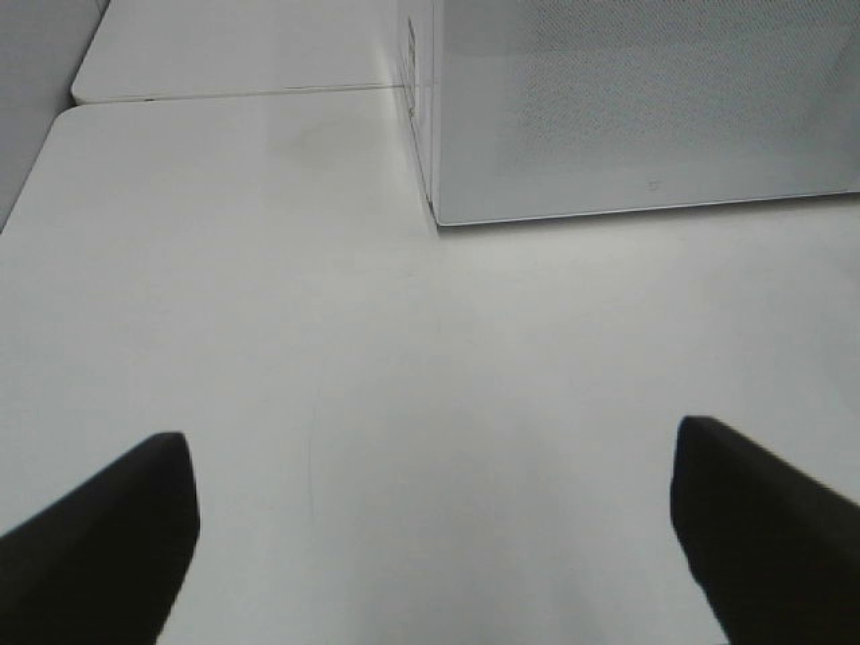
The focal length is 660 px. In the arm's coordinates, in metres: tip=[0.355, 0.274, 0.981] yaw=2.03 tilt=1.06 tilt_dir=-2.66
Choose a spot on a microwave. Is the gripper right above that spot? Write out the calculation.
Microwave: at (554, 108)
Where the gripper would land: below the picture
Error right in the picture: about 0.087 m
Error up in the picture: about 0.342 m
Picture right, in the arm's axes = (cos(yaw), sin(yaw)) = (cos(2.03), sin(2.03)) = (-0.443, 0.896)
Picture up, in the arm's axes = (-sin(yaw), cos(yaw)) = (-0.896, -0.443)
Move = error right * picture right + error up * picture up = 0.087 * (-0.443, 0.896) + 0.342 * (-0.896, -0.443) = (-0.345, -0.074) m
Goal = tip + move = (0.355, 0.274) + (-0.345, -0.074) = (0.010, 0.200) m
Length of the move = sqrt((-0.345)^2 + (-0.074)^2) = 0.353 m
Lined up (within 0.02 m)? 0.353 >= 0.02, so no
